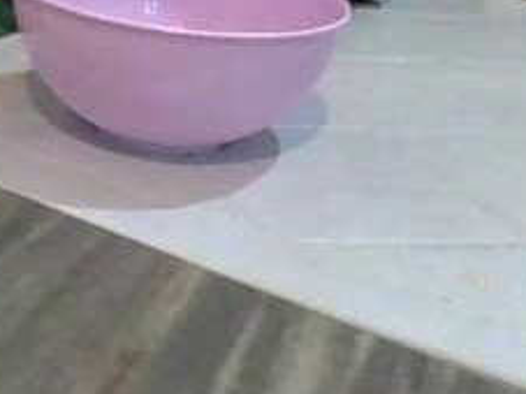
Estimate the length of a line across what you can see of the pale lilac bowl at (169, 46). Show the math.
Physical span: about 12.3 cm
Endpoints: (22, 28), (325, 66)
Span in the image = sqrt((325 - 22)^2 + (66 - 28)^2) = 305 px
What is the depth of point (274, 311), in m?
0.294
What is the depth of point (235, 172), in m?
0.392
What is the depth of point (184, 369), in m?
0.259
